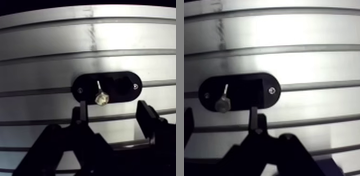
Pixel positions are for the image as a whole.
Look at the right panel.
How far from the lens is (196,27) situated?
245 mm

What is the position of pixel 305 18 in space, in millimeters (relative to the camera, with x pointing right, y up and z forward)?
(44, 89, 254)

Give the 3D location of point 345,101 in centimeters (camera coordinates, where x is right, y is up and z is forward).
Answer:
(10.3, -1.8, 27.8)

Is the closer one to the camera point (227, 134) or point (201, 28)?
point (201, 28)

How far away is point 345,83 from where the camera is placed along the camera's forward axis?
28.0 cm

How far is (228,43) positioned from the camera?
252 mm

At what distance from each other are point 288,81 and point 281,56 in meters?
0.034

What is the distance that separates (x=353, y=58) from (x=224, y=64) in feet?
0.566

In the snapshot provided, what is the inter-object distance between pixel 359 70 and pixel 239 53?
16.5cm

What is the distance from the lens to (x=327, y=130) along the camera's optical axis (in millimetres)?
284

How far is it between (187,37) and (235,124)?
13.1 cm

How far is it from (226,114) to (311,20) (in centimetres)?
16.5

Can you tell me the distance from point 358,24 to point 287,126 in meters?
0.173

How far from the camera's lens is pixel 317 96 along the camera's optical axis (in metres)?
0.274

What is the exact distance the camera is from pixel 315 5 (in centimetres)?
25.2

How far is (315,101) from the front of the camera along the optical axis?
275 mm

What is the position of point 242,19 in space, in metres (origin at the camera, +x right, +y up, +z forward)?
(-0.036, 0.086, 0.248)

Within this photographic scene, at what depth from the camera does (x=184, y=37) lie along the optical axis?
24.6 cm

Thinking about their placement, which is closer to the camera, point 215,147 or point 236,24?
point 236,24

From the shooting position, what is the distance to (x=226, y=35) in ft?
0.821
